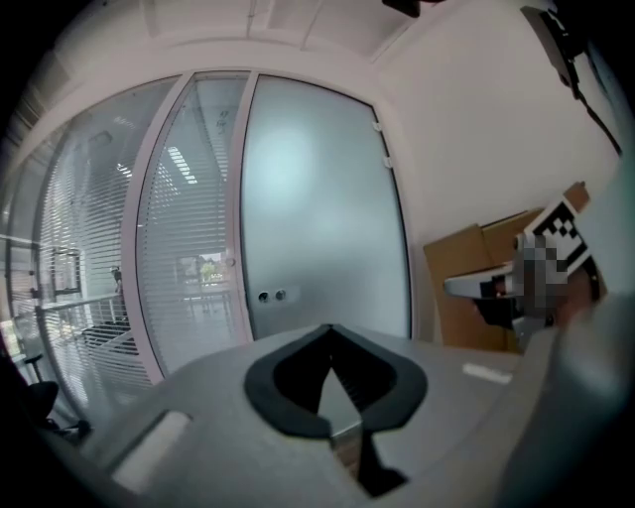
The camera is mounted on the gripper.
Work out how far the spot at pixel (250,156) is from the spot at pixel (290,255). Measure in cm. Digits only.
45.1
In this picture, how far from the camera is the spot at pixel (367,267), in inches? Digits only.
27.6
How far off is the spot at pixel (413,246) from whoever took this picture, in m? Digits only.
0.808
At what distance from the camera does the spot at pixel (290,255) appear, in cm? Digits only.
56.6
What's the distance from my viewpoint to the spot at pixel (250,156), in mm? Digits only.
528
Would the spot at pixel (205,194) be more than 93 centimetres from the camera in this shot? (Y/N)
N
